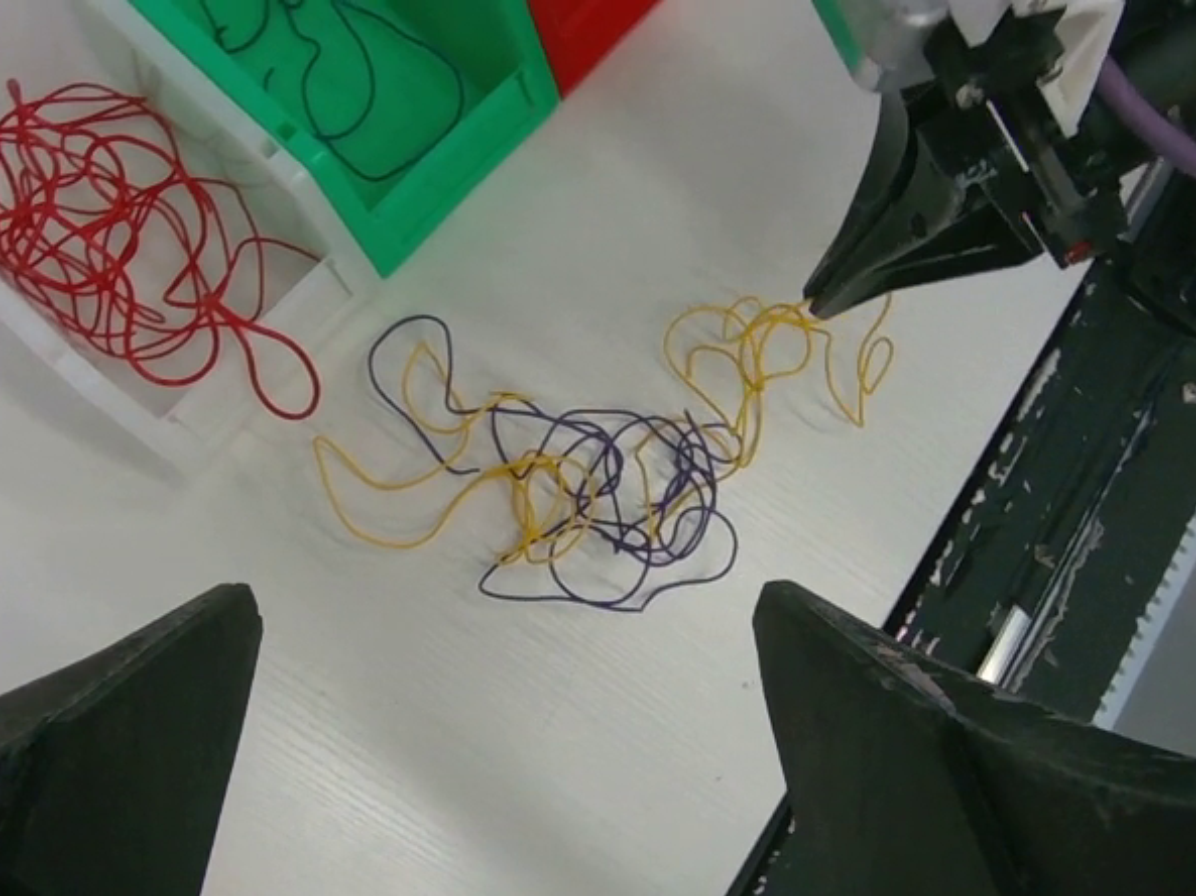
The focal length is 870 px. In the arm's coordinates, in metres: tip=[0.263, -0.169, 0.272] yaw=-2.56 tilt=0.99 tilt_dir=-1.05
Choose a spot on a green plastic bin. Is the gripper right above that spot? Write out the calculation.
Green plastic bin: pixel (339, 69)
Where the gripper would land: (452, 583)
Gap right in the picture ≈ -0.056 m
Gap up in the picture ≈ 0.245 m
Picture right, in the arm's axes = (cos(yaw), sin(yaw)) = (cos(-2.56), sin(-2.56)) = (-0.836, -0.549)
Picture up, in the arm's axes = (-sin(yaw), cos(yaw)) = (0.549, -0.836)
Move = gap right * picture right + gap up * picture up = -0.056 * (-0.836, -0.549) + 0.245 * (0.549, -0.836) = (0.181, -0.174) m
Goal = tip + move = (0.263, -0.169) + (0.181, -0.174) = (0.444, -0.343) m
Distance to move = sqrt(0.181^2 + (-0.174)^2) = 0.251 m
Lined up (within 0.02 m)? 0.251 >= 0.02, so no
